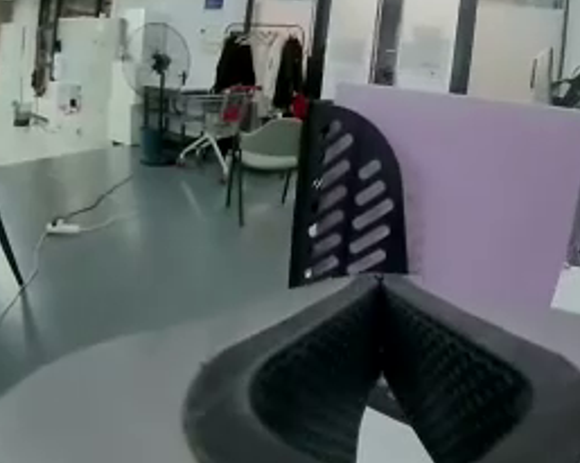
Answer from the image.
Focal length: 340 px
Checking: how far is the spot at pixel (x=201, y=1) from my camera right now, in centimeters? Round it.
About 338 centimeters
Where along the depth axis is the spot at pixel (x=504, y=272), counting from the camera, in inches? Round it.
About 11 inches
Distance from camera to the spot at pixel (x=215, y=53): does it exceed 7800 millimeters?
Nope
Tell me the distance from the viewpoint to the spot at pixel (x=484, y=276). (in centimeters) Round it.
About 29 centimeters
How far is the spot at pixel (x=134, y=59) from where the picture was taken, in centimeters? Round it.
About 357 centimeters
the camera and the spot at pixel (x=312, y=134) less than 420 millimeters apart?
Yep
